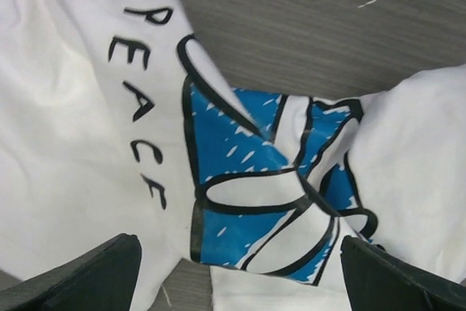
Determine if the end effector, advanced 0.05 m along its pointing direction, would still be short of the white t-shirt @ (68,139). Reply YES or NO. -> YES
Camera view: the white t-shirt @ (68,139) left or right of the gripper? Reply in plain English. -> In the photo, the white t-shirt @ (68,139) is found to the left of the gripper.
